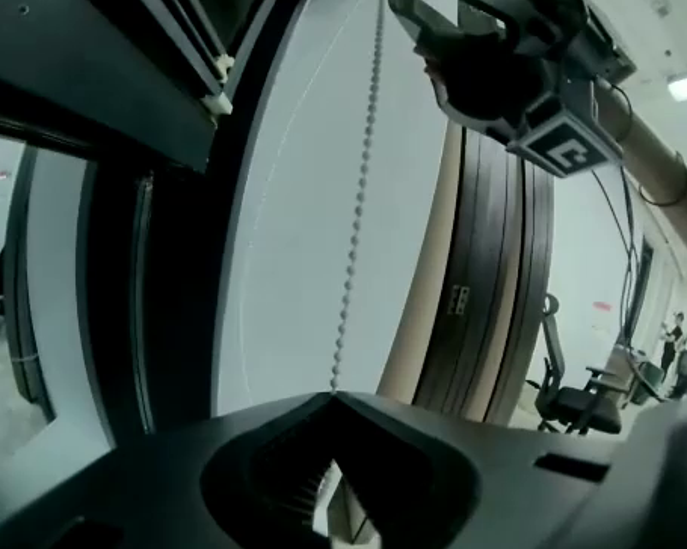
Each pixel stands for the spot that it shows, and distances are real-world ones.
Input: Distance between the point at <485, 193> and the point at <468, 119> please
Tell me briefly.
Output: About 28.9 centimeters, straight-line.
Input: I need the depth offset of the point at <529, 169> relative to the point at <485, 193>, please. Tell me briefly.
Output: 10.7 centimeters behind.
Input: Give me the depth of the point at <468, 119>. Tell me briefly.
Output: It's about 15.5 centimeters away.
